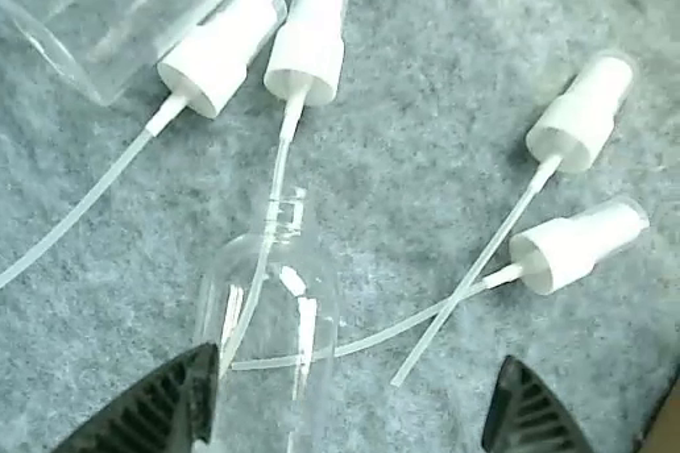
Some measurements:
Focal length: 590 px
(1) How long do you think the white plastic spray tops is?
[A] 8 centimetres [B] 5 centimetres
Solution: B
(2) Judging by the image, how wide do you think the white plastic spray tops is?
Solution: 2 centimetres
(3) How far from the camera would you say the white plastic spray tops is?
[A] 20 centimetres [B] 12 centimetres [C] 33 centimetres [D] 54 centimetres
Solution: A
